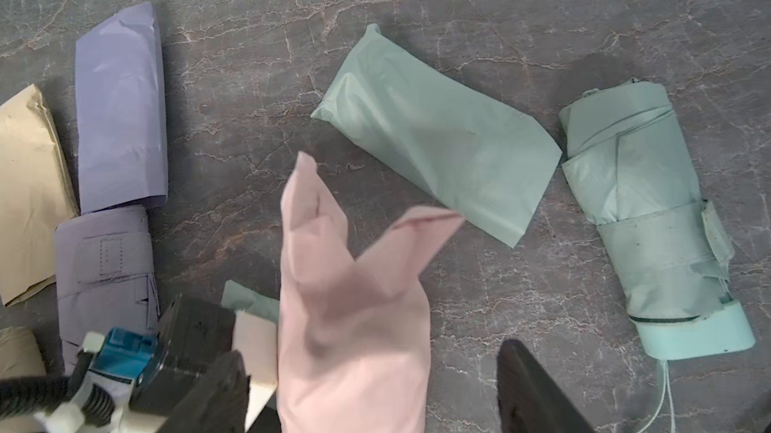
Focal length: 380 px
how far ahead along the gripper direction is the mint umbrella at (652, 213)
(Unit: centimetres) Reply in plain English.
Counting only the direction the gripper points, the mint umbrella at (652, 213) is ahead of the jaw tips by 13.0 centimetres.
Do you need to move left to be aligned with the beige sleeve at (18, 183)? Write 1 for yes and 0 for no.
1
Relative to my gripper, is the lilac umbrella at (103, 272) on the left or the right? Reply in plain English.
The lilac umbrella at (103, 272) lies to the gripper's left.
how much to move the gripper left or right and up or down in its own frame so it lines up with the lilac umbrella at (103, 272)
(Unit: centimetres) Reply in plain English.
The sideways and vertical offset from the gripper's axis to the lilac umbrella at (103, 272) is 19.7 centimetres left and 10.5 centimetres down.
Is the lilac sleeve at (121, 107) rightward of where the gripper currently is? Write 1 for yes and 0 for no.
0
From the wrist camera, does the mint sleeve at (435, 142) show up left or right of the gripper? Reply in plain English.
Compared with the jaws, the mint sleeve at (435, 142) is off to the right.
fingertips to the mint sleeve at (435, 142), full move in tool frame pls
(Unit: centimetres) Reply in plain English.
Measured from the fingertips in the gripper frame, the mint sleeve at (435, 142) lies 4.9 centimetres right, 2.1 centimetres down and 19.2 centimetres forward.
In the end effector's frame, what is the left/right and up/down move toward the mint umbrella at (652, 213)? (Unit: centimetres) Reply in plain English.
The alignment correction needed for the mint umbrella at (652, 213) in gripper coordinates is 17.1 centimetres right and 3.7 centimetres down.
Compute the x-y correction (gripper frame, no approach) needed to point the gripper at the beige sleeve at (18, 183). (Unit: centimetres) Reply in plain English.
The sideways and vertical offset from the gripper's axis to the beige sleeve at (18, 183) is 30.6 centimetres left and 7.4 centimetres down.
